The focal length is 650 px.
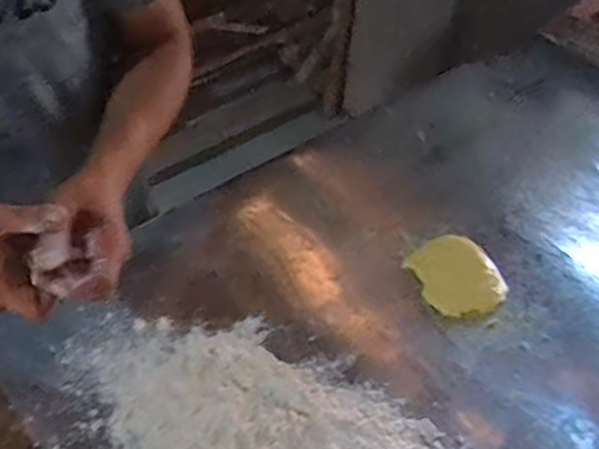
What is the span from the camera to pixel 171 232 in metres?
0.85

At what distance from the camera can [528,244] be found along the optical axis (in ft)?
2.66

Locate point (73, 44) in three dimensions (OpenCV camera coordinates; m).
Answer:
(-0.223, -0.176, 0.640)

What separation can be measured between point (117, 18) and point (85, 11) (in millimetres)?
38

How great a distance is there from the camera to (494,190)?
0.85 m

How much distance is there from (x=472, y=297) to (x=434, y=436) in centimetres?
18.0

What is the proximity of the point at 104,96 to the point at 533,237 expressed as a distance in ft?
1.77

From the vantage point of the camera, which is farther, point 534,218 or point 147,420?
point 534,218

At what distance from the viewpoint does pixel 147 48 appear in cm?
70.6

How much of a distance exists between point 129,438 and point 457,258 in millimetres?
425

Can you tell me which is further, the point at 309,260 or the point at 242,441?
the point at 309,260

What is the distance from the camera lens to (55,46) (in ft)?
2.06

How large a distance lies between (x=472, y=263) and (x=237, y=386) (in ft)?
1.05

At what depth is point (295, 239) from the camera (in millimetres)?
845

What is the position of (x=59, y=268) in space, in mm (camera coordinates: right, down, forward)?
(-199, 36, 532)

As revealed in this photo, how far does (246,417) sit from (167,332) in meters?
0.14

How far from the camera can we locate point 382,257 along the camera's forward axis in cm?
81.4

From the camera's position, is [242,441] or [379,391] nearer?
[242,441]

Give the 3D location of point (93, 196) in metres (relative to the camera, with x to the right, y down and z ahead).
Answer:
(-0.181, -0.024, 0.569)

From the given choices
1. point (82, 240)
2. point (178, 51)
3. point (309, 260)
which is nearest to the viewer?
point (82, 240)

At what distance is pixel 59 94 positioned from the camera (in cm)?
64.3

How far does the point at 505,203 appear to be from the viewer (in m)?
0.84

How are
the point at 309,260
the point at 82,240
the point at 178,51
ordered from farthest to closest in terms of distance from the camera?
the point at 309,260, the point at 178,51, the point at 82,240
